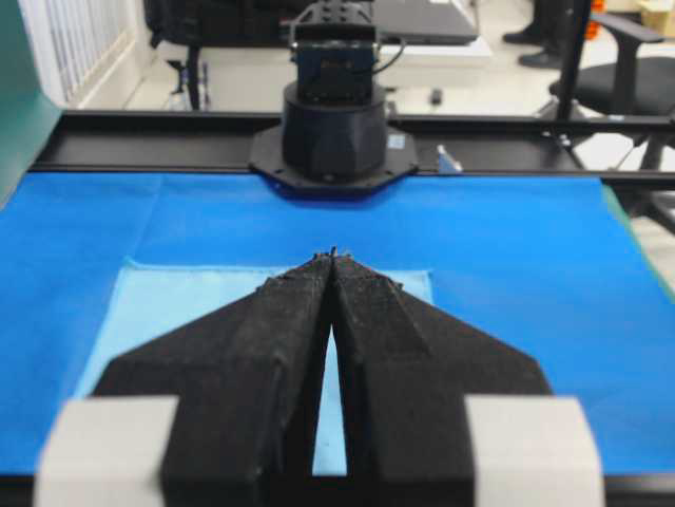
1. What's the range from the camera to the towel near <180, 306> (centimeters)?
approx. 58.4 centimeters
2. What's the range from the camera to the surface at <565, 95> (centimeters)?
approx. 92.0 centimeters
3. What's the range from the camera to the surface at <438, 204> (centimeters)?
approx. 76.0 centimeters
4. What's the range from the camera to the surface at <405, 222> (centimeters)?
approx. 72.5 centimeters
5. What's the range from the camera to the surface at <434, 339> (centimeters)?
approx. 8.8 centimeters
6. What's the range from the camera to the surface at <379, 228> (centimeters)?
approx. 71.4 centimeters
